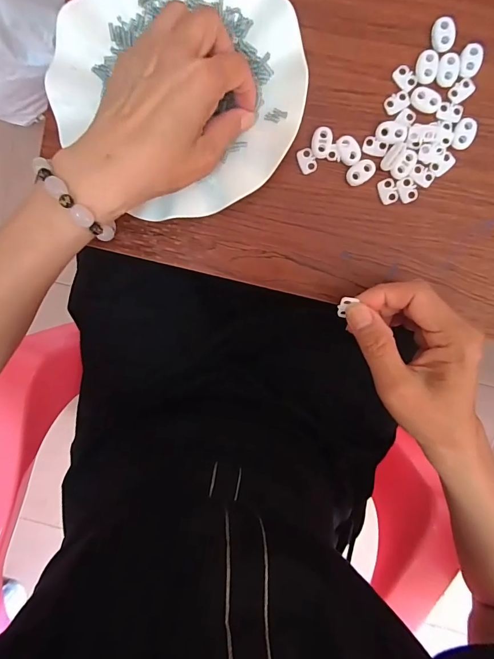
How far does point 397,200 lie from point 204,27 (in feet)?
0.593

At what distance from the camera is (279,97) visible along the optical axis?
27.4 cm

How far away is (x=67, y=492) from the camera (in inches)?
17.52

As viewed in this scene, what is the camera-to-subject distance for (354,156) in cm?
28.9

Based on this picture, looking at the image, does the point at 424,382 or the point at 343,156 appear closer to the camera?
the point at 424,382

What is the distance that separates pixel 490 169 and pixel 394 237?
86 millimetres

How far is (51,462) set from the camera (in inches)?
20.89

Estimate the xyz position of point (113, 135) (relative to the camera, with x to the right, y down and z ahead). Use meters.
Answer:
(-0.079, -0.114, 0.216)

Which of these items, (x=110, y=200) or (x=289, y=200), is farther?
(x=289, y=200)

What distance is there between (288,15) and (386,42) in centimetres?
7.8

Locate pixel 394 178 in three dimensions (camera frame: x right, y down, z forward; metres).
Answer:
(0.114, -0.118, 0.292)

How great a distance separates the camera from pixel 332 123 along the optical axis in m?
0.288

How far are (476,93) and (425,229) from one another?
0.347ft

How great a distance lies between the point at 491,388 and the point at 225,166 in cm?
82.2

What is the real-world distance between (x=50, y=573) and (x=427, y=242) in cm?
49.5

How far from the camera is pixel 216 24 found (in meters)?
0.233

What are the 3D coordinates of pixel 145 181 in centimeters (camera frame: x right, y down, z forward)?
(-6.3, -9.1, 22.7)

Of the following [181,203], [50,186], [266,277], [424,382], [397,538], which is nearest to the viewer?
[50,186]

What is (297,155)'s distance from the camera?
293mm

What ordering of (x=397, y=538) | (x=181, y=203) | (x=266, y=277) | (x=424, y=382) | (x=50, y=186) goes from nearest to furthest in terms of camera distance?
(x=50, y=186), (x=424, y=382), (x=181, y=203), (x=266, y=277), (x=397, y=538)

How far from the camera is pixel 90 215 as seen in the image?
220 mm

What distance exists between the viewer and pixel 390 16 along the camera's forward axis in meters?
0.278
